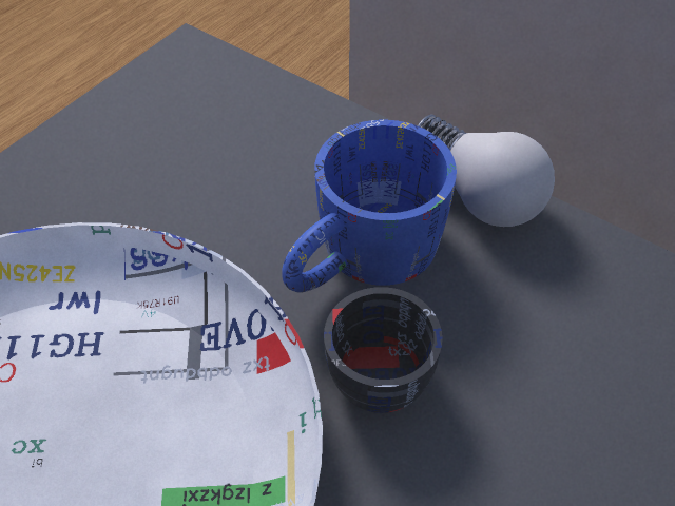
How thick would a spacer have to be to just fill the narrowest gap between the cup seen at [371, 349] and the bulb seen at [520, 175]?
Around 7.9 cm.
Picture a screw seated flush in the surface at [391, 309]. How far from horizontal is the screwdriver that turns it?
Around 4°.
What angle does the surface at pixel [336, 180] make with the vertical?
Around 4°.
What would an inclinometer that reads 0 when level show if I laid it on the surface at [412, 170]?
Around 86°.
